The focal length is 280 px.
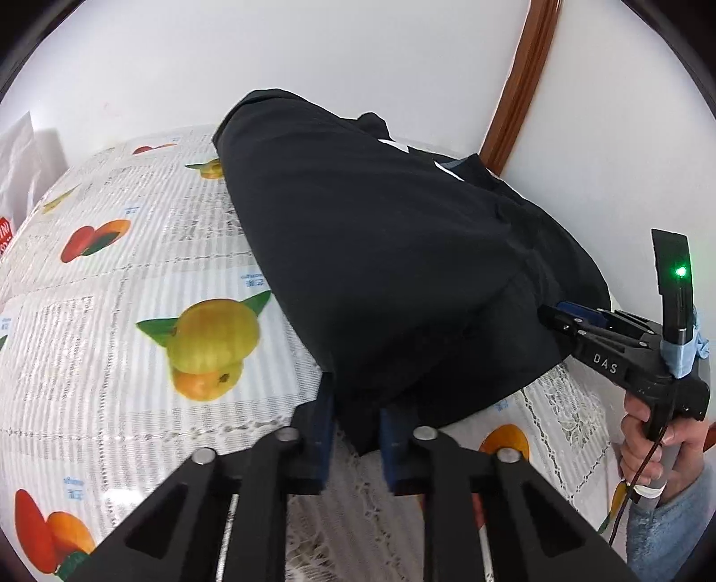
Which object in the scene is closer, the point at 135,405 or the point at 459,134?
the point at 135,405

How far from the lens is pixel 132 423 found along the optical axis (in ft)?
0.275

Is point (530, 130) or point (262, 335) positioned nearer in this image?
point (262, 335)

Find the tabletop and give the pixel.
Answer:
(112,277)

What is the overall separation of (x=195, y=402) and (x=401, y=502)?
0.314 ft

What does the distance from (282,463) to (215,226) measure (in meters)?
0.173

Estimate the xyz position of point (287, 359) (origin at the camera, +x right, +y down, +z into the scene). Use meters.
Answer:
(-0.030, 0.024, 0.124)

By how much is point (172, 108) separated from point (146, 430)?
1.678 feet

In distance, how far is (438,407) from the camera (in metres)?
0.120

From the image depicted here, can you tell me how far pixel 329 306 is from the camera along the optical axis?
0.107 meters

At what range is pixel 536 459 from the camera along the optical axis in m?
0.108

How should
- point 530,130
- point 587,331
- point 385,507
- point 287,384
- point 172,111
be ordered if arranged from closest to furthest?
point 385,507
point 287,384
point 587,331
point 172,111
point 530,130

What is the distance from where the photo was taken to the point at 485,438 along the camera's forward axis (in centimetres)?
11.5

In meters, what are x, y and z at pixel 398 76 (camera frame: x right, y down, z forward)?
(0.089, -0.456, 0.395)

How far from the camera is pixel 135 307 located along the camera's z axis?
0.392 feet

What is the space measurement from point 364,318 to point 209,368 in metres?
0.074

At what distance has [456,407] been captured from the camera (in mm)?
122

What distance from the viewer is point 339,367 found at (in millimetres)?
104
